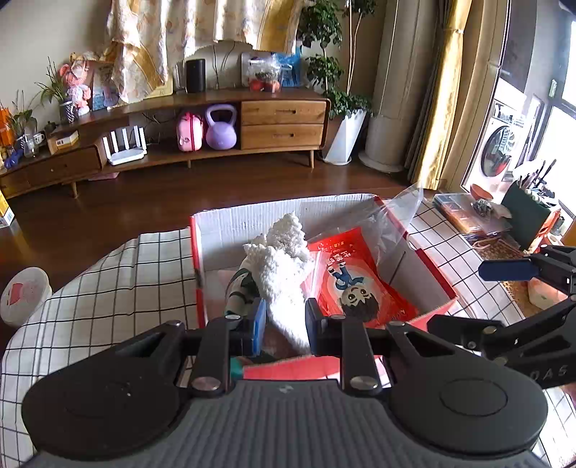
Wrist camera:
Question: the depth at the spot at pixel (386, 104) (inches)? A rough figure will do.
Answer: 60 in

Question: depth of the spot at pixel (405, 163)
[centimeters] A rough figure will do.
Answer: 179 cm

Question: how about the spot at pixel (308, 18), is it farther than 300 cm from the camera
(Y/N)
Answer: N

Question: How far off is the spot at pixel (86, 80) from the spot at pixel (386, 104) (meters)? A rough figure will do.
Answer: 1.96 m

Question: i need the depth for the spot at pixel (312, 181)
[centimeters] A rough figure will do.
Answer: 163 cm

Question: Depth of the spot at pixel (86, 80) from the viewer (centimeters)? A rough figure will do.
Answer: 111 cm

